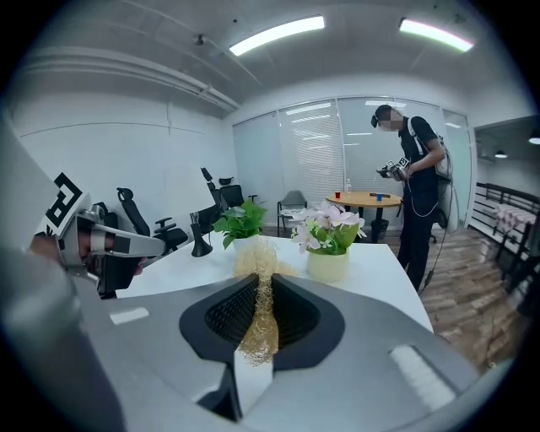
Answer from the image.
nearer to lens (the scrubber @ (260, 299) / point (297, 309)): Point (297, 309)
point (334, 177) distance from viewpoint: 1.94 meters
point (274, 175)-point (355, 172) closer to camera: Point (355, 172)
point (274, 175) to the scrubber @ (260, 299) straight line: 2.42 meters
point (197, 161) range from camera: 1.98 meters
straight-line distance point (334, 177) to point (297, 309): 2.24 meters
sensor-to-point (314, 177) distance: 2.08 meters
